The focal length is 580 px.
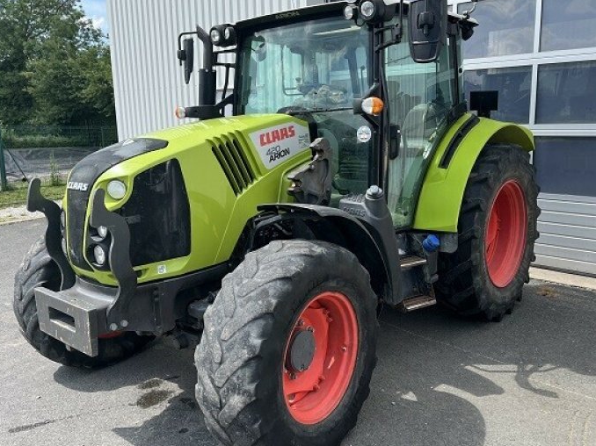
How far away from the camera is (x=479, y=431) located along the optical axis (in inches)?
121

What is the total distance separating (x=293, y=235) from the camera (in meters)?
3.40

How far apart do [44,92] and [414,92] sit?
102ft

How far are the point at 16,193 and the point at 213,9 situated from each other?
284 inches

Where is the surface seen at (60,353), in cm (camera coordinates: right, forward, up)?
(-147, 366, -81)

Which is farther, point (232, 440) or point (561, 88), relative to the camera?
point (561, 88)

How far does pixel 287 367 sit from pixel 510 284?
102 inches

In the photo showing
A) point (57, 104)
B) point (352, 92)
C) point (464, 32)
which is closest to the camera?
point (352, 92)

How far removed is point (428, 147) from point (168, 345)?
7.86 ft

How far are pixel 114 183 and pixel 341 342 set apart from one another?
4.70 feet

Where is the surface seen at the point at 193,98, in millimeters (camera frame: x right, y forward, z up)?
(-1723, 9721, 2063)

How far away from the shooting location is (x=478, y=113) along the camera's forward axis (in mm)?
5110

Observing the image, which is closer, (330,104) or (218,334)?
(218,334)

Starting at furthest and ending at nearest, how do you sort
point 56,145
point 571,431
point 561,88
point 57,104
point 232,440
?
1. point 57,104
2. point 56,145
3. point 561,88
4. point 571,431
5. point 232,440

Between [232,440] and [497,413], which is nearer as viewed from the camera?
[232,440]

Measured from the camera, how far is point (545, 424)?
3128mm

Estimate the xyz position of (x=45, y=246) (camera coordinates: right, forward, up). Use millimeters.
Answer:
(-1521, 3565, -140)

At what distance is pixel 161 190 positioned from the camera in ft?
9.92

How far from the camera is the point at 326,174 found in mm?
3571

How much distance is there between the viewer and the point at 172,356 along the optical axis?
13.6ft

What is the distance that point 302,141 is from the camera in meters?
3.64

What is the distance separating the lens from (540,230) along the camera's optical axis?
6.20 m

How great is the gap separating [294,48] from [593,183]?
3.68 meters
